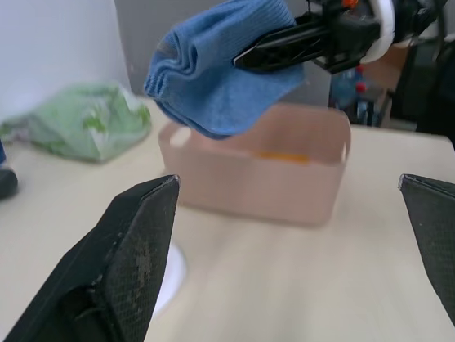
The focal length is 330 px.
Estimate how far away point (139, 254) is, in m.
0.069
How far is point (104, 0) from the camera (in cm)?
85.0
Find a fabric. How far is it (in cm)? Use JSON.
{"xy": [194, 83], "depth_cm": 21.9}
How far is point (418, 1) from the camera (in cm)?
24.8
